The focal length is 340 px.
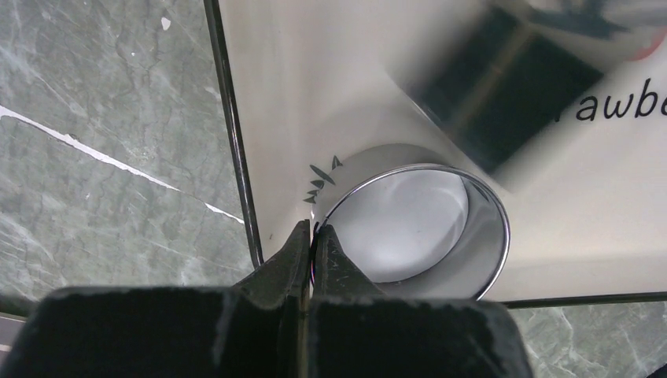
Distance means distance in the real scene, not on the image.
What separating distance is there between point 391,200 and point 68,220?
6.50 inches

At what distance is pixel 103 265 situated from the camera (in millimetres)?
187

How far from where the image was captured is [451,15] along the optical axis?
0.13 meters

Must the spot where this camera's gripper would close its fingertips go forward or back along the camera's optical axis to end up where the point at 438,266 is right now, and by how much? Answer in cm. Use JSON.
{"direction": "forward", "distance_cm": 2.1}

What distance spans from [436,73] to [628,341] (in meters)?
0.23

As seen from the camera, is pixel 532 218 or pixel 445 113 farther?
pixel 532 218

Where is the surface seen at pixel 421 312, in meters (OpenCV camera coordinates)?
(0.009, 0.012, 0.033)

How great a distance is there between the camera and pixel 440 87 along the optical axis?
0.14 metres

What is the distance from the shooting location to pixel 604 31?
137 millimetres

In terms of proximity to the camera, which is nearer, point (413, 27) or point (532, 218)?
point (413, 27)

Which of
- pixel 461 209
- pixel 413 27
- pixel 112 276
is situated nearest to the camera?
pixel 413 27

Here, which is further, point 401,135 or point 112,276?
point 112,276

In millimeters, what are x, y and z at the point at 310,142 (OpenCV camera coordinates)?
(-10, -22, 155)

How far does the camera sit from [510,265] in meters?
0.19

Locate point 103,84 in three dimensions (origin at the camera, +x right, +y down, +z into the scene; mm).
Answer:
(-99, -46, 145)

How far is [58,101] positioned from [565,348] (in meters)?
0.32

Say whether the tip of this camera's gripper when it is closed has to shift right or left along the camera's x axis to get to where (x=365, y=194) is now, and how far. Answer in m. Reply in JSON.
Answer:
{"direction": "right", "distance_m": 0.021}

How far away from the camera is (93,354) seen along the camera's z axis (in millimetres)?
30

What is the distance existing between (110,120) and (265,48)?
7.9 centimetres

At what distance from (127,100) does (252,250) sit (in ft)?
0.30

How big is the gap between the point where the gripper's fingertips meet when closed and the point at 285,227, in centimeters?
2.9

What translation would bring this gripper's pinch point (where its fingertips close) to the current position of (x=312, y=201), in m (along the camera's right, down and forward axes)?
(-0.004, -0.013, 0.017)

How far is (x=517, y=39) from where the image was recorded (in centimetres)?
13.8

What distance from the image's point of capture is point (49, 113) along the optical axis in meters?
0.15

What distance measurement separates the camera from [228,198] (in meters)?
0.17

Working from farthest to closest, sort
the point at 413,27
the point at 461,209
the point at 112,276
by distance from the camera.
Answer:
the point at 112,276 → the point at 461,209 → the point at 413,27

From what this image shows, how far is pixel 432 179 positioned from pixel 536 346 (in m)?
0.15
